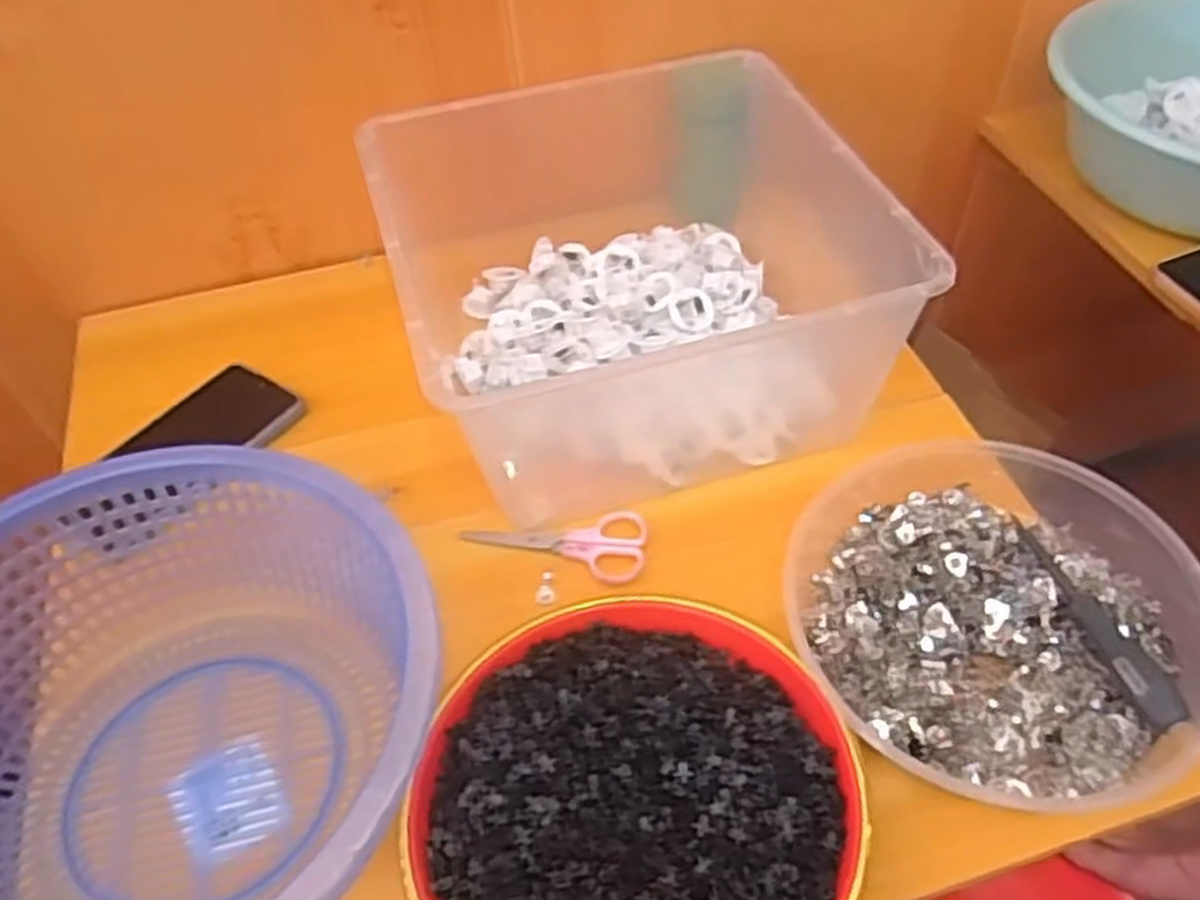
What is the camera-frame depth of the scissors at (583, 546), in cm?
56.6
